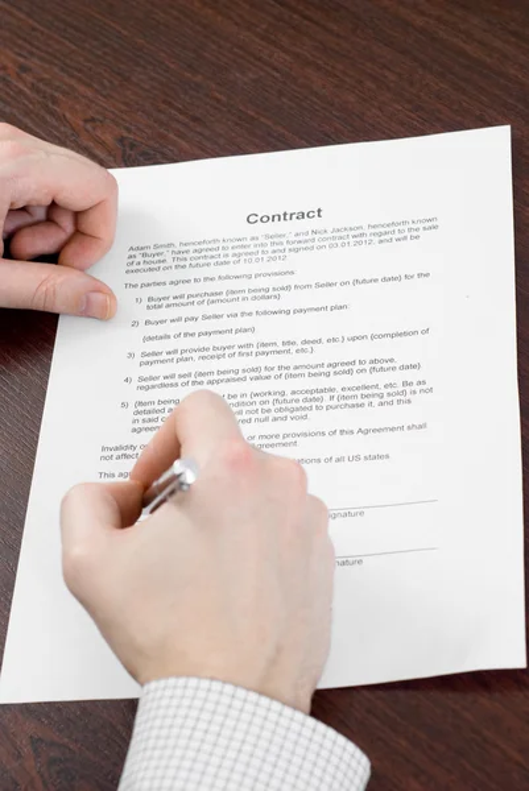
Question: How broad is the silver pen at (169, 484)?
Answer: 0.9 cm

Question: The silver pen at (169, 484) from the white checkered shirt sleeve at (232, 744), distance?
Answer: 10.9 cm

Question: what depth is the silver pen at (169, 484) at
Answer: 64.8 cm

